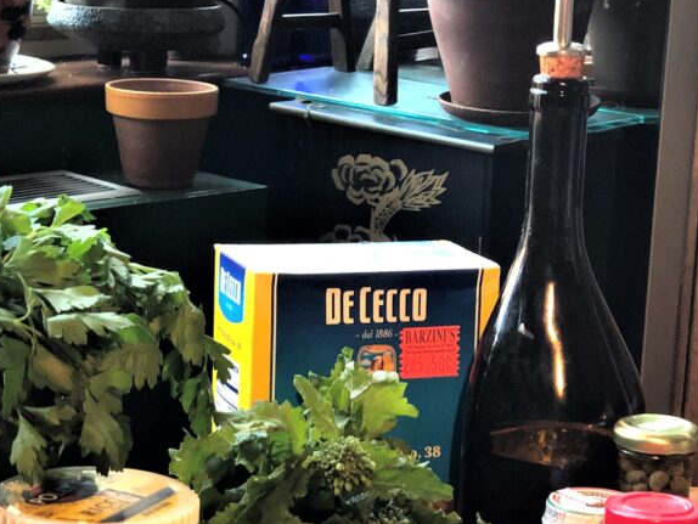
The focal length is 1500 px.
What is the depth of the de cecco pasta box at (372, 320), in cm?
121.6
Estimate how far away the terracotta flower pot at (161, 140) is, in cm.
226.8
